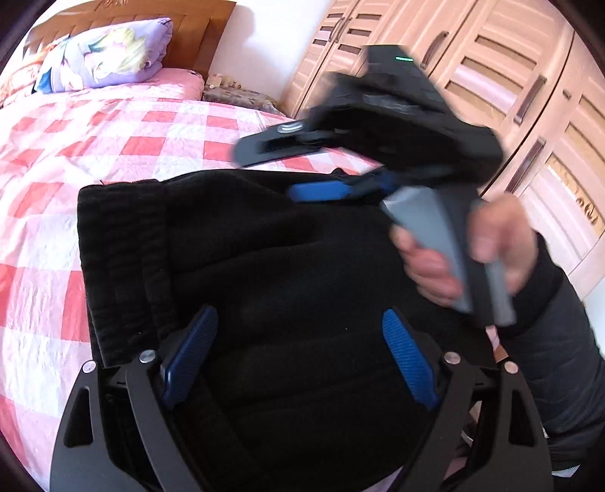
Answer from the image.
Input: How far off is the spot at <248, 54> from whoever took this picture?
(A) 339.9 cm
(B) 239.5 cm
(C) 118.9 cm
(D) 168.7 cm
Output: C
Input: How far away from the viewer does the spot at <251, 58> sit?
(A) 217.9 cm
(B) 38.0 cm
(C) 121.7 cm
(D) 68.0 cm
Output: C
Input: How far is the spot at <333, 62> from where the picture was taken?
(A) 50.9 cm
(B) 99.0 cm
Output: B
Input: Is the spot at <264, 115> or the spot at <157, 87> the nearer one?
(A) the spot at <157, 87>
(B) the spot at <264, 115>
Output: B
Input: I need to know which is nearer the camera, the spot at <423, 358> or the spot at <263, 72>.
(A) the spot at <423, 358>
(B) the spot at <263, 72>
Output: A
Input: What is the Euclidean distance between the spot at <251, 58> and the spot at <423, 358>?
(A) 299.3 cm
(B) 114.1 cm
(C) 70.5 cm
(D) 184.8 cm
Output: D
